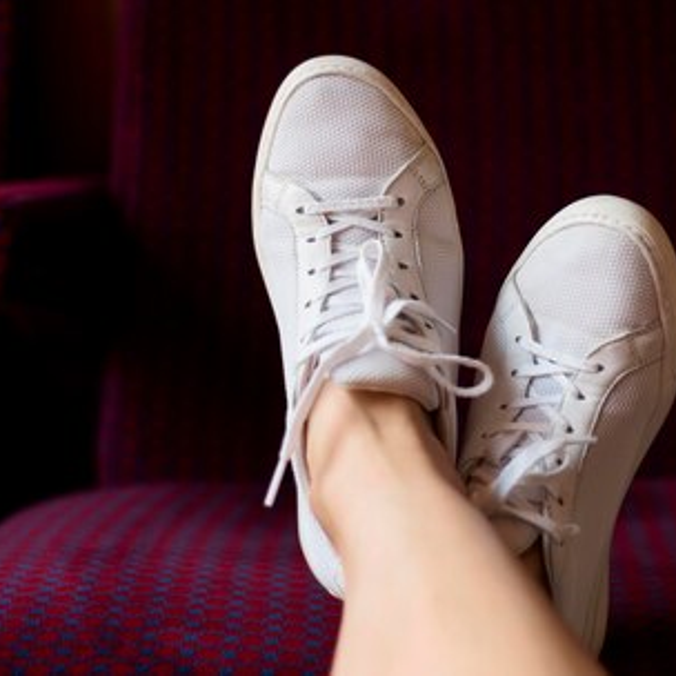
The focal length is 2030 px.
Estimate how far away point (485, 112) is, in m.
1.041
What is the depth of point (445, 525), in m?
0.760
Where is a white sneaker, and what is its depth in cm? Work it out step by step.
Pixel: (354, 261)
Edges: (341, 594), (345, 56)
Size in the image = sqrt((345 - 341)^2 + (594 - 56)^2) = 538 px
Real size: about 25.0 cm
Depth = focal length * real size / size in the image = 2030 * 25.0 / 538 = 94.3 cm
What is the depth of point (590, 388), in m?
0.891
